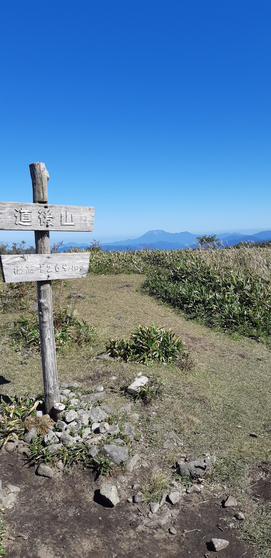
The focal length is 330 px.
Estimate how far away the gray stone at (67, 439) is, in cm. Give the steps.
Opposite edges: (60, 439), (75, 439)
Real size ~ 17.9 cm
Size in the image = 75 - 60 = 15 px
Depth = focal length * real size / size in the image = 330 * 17.9 / 15 = 393.8 cm
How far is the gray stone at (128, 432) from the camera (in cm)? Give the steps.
Opposite edges: (130, 422), (130, 440)
Real size ~ 20.9 cm
Size in the image = 440 - 422 = 18 px
Depth = focal length * real size / size in the image = 330 * 20.9 / 18 = 383.2 cm
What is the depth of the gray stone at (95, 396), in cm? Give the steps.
Opposite edges: (82, 399), (106, 395)
Real size ~ 34.9 cm
Size in the image = sqrt((106 - 82)**2 + (399 - 395)**2) = 24 px
Depth = focal length * real size / size in the image = 330 * 34.9 / 24 = 479.9 cm
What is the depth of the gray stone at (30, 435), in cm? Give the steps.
Opposite edges: (36, 428), (24, 441)
Real size ~ 20.8 cm
Size in the image = sqrt((36 - 24)**2 + (441 - 428)**2) = 18 px
Depth = focal length * real size / size in the image = 330 * 20.8 / 18 = 381.3 cm
